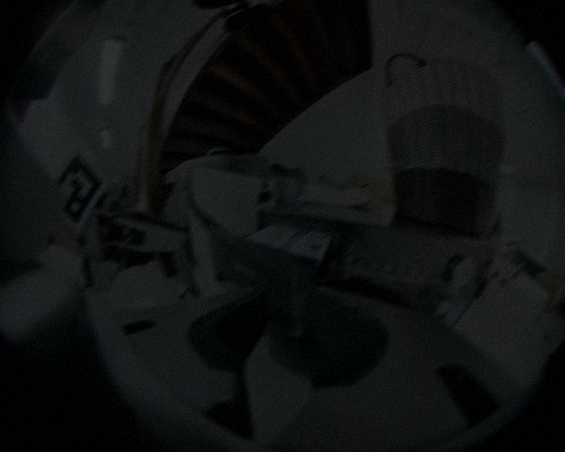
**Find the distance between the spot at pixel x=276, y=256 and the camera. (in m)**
0.141

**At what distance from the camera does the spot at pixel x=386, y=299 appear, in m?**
0.213

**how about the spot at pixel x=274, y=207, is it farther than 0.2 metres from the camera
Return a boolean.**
True

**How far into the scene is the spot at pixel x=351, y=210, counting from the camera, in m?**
0.371

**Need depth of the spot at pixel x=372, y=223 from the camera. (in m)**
0.220

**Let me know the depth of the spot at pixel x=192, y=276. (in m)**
0.698

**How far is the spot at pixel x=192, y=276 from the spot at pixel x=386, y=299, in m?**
0.948

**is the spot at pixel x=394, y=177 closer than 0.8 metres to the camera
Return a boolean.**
True

